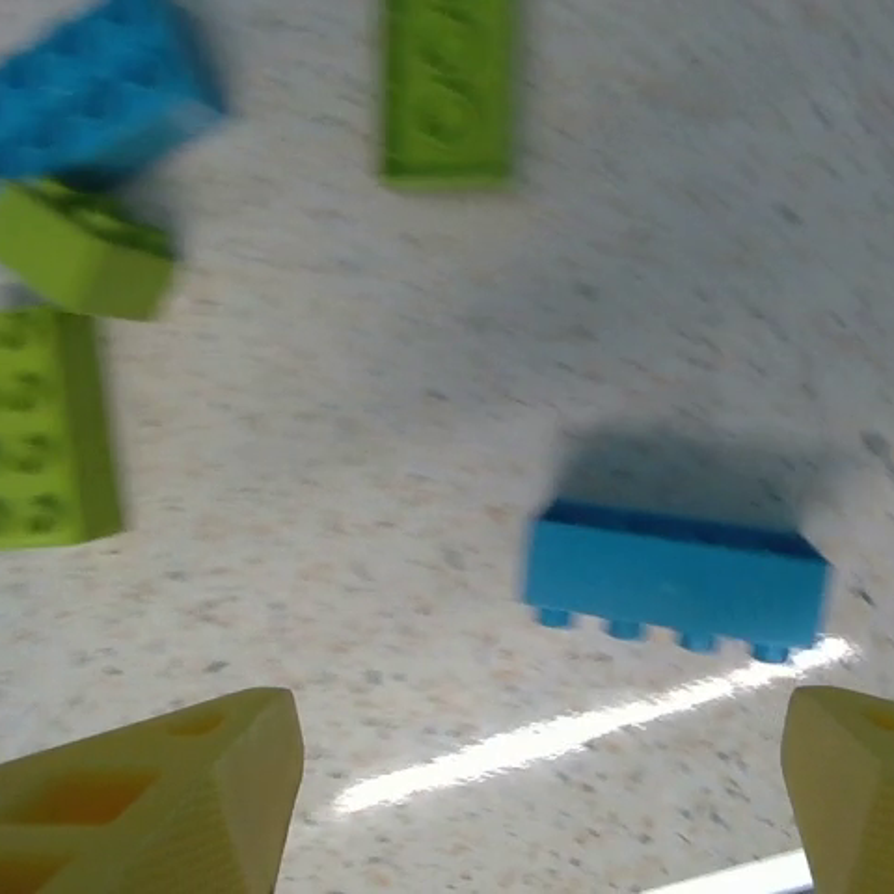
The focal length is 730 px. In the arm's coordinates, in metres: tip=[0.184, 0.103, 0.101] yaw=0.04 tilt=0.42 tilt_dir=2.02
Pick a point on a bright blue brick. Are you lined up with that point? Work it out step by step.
Bright blue brick: at (677, 582)
Going straight down, the gripper lands at: (592, 594)
Error right in the image ≈ 0.017 m
Error up in the image ≈ 0.003 m
Image right, in the arm's axes = (cos(yaw), sin(yaw)) = (cos(0.04), sin(0.04)) = (0.999, 0.040)
Image up, in the arm's axes = (-sin(yaw), cos(yaw)) = (-0.040, 0.999)
Move = error right × image right + error up × image up = 0.017 × (0.999, 0.040) + 0.003 × (-0.040, 0.999) = (0.017, 0.004) m
New position = tip + move = (0.184, 0.103) + (0.017, 0.004) = (0.201, 0.107) m
Length of the move = √(0.017² + 0.004²) = 0.017 m
Lined up (within 0.02 m)? 0.017 < 0.02, so yes
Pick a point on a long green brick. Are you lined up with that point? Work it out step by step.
Long green brick: at (447, 84)
Going straight down, the gripper lands at: (592, 594)
Error right in the image ≈ -0.035 m
Error up in the image ≈ 0.117 m
Image right, in the arm's axes = (cos(yaw), sin(yaw)) = (cos(0.04), sin(0.04)) = (0.999, 0.040)
Image up, in the arm's axes = (-sin(yaw), cos(yaw)) = (-0.040, 0.999)
Move = error right × image right + error up × image up = -0.035 × (0.999, 0.040) + 0.117 × (-0.040, 0.999) = (-0.040, 0.115) m
New position = tip + move = (0.184, 0.103) + (-0.040, 0.115) = (0.144, 0.218) m
Length of the move = √((-0.040)² + 0.115²) = 0.122 m
Lined up (within 0.02 m)? 0.122 ≥ 0.02, so no
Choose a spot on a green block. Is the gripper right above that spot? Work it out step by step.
Green block: at (71, 250)
Going straight down, the gripper lands at: (592, 594)
Error right in the image ≈ -0.122 m
Error up in the image ≈ 0.079 m
Image right, in the arm's axes = (cos(yaw), sin(yaw)) = (cos(0.04), sin(0.04)) = (0.999, 0.040)
Image up, in the arm's axes = (-sin(yaw), cos(yaw)) = (-0.040, 0.999)
Move = error right × image right + error up × image up = -0.122 × (0.999, 0.040) + 0.079 × (-0.040, 0.999) = (-0.125, 0.074) m
New position = tip + move = (0.184, 0.103) + (-0.125, 0.074) = (0.059, 0.177) m
Length of the move = √((-0.125)² + 0.074²) = 0.145 m
Lined up (within 0.02 m)? 0.145 ≥ 0.02, so no
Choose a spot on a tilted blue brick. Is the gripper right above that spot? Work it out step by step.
Tilted blue brick: at (90, 84)
Going straight down, the gripper lands at: (592, 594)
Error right in the image ≈ -0.123 m
Error up in the image ≈ 0.121 m
Image right, in the arm's axes = (cos(yaw), sin(yaw)) = (cos(0.04), sin(0.04)) = (0.999, 0.040)
Image up, in the arm's axes = (-sin(yaw), cos(yaw)) = (-0.040, 0.999)
Move = error right × image right + error up × image up = -0.123 × (0.999, 0.040) + 0.121 × (-0.040, 0.999) = (-0.128, 0.116) m
New position = tip + move = (0.184, 0.103) + (-0.128, 0.116) = (0.056, 0.219) m
Length of the move = √((-0.128)² + 0.116²) = 0.173 m
Lined up (within 0.02 m)? 0.173 ≥ 0.02, so no
